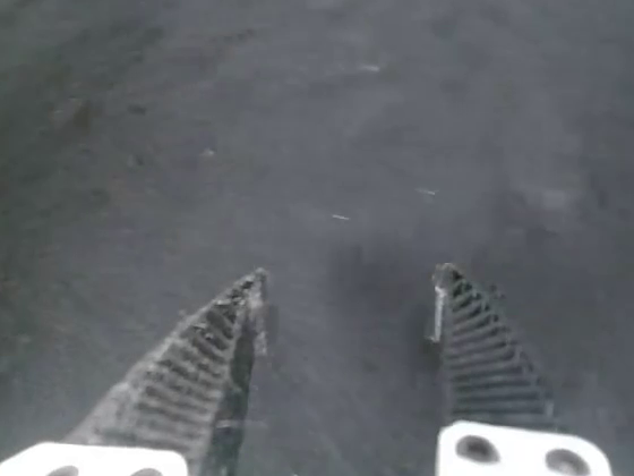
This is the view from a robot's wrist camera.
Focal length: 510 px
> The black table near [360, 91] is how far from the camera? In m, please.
approximately 0.139 metres
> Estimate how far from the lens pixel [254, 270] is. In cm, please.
approximately 15.0 centimetres
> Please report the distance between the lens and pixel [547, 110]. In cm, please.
approximately 14.1 centimetres
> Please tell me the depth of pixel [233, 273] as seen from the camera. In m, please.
approximately 0.150 metres
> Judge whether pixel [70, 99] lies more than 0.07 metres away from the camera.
yes
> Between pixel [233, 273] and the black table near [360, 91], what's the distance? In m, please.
approximately 0.063 metres
